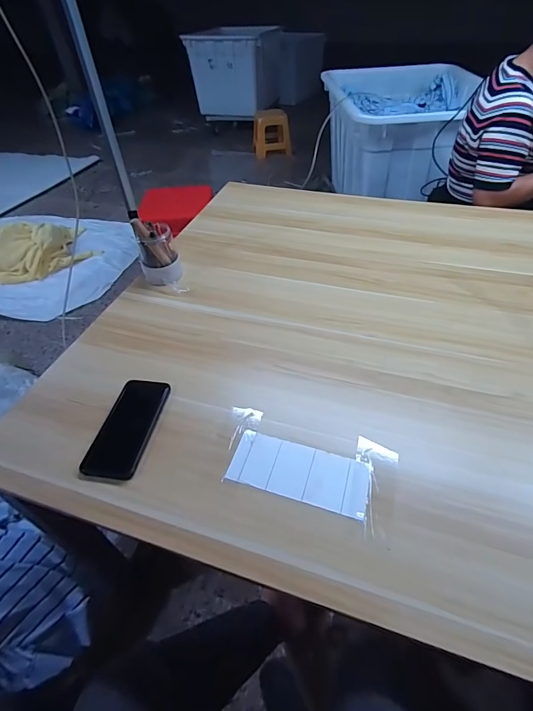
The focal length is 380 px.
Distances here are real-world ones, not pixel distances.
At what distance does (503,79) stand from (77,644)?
1652 millimetres

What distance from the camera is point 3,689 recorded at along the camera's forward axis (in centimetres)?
88.5

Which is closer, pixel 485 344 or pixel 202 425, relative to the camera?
pixel 202 425

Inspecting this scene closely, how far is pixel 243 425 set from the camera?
602mm

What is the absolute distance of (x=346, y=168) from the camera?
170.1 centimetres

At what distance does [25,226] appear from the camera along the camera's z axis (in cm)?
200.7

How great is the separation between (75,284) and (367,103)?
1.664m

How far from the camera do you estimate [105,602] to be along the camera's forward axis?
101.3 cm

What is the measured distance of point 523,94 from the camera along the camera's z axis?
827mm

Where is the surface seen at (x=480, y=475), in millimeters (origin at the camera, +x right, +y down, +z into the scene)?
(290, 156, 534)

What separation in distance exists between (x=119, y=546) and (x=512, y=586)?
0.884 meters

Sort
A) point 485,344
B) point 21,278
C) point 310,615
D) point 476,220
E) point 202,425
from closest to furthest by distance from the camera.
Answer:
1. point 202,425
2. point 485,344
3. point 310,615
4. point 476,220
5. point 21,278

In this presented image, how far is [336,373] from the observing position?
654mm

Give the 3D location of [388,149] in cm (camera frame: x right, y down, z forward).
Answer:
(47.6, -80.8, 135.3)

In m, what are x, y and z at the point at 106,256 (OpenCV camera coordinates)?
(-0.880, -0.567, 2.096)

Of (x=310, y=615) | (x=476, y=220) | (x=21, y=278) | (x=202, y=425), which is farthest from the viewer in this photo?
(x=21, y=278)

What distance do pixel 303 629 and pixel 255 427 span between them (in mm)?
453

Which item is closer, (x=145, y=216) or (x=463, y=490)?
(x=463, y=490)

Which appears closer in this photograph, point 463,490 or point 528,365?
point 463,490

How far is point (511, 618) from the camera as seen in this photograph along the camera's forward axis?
0.436 metres

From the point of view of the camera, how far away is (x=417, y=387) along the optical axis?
628mm

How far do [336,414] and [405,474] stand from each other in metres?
0.126

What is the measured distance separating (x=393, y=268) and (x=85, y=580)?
999 millimetres
